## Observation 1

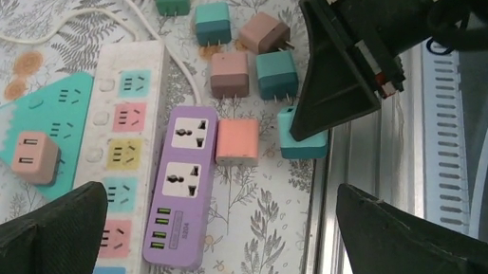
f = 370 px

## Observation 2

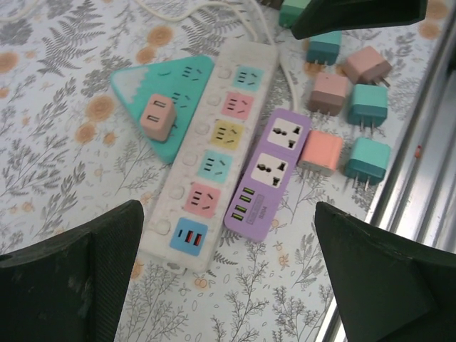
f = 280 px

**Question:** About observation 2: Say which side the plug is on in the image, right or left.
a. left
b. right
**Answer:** b

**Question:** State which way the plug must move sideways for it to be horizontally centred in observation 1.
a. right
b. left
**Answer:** a

